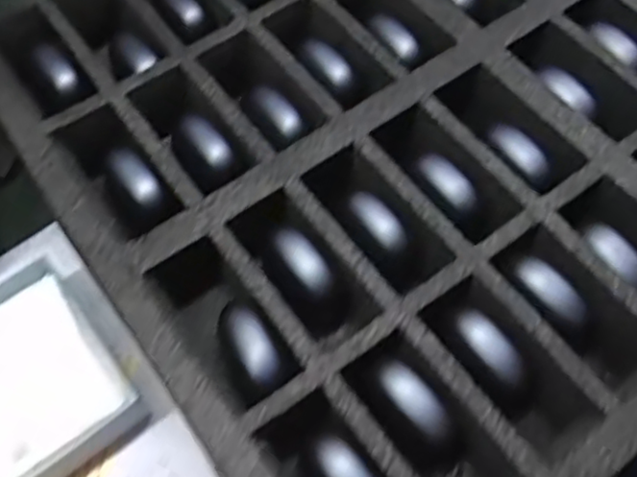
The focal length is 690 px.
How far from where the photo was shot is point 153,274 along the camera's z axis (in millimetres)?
363

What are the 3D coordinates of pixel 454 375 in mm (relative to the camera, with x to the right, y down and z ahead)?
(65, 66, 345)

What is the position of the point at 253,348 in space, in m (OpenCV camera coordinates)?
(-0.035, 0.057, 0.364)

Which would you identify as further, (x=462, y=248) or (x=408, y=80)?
(x=408, y=80)

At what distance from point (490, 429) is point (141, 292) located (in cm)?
18.3

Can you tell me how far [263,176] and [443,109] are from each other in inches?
4.53

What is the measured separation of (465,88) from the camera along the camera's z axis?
0.432m

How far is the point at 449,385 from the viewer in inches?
13.56

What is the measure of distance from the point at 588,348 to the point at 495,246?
9.2cm

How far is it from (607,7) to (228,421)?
1.189 ft

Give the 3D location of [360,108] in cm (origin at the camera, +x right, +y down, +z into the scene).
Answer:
(2.4, -7.8, 40.9)

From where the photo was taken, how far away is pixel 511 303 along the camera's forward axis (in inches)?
14.34

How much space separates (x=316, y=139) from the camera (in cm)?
40.0

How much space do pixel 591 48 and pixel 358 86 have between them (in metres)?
0.146

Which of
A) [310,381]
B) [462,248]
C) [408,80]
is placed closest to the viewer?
[310,381]

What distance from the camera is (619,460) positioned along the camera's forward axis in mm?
329

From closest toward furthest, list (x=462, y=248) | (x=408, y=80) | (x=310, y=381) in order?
(x=310, y=381) < (x=462, y=248) < (x=408, y=80)

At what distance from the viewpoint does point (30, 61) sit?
0.442 metres

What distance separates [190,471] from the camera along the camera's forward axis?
39.5 cm

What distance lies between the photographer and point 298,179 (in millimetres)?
388

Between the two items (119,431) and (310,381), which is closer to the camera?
(310,381)

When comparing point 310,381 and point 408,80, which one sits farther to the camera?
point 408,80

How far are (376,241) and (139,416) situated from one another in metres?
0.173
